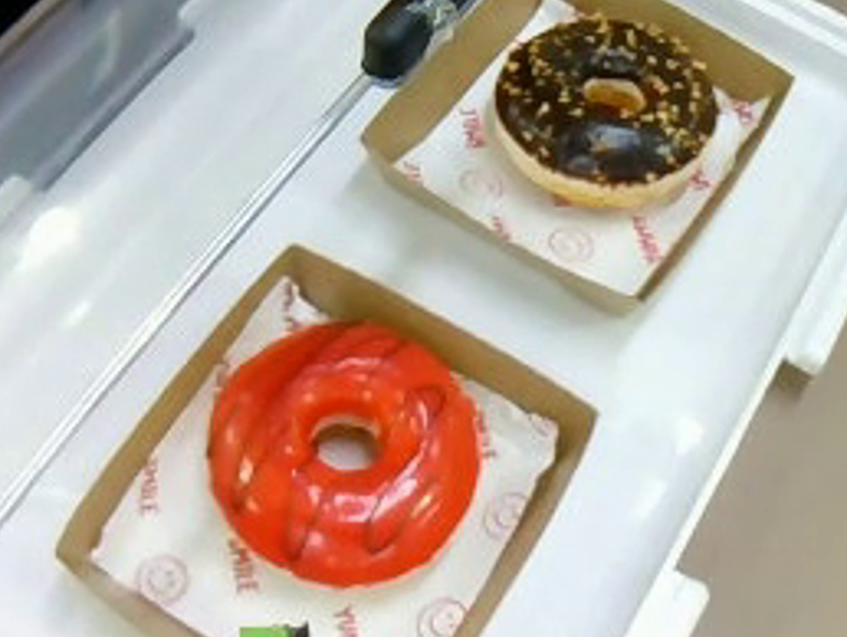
In this gripper camera view, is the chocolate donut at (602, 96) narrow enough to fit between fingers that open to 20 cm?
Answer: yes
Would a finger opening of 20 cm be too small for the red-glazed donut at (333, 523)?
Answer: no
In the wrist camera image, does the paper at (602, 244) need to be moved right or left to be at the red-glazed donut at (333, 523)?
Answer: left
